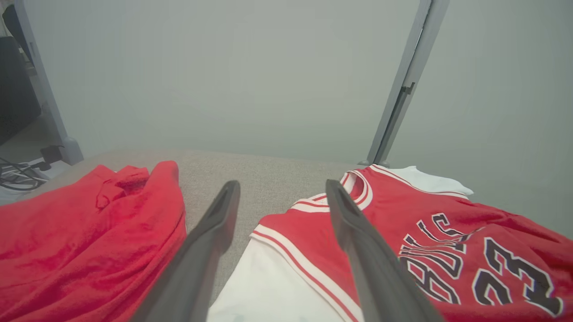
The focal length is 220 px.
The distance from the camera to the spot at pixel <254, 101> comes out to 62.1 centimetres.
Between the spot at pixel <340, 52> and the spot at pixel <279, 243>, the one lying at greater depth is the spot at pixel <340, 52>.
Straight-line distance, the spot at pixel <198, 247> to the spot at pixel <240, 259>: 15.3 centimetres.
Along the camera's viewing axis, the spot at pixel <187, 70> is 57.0 centimetres out.
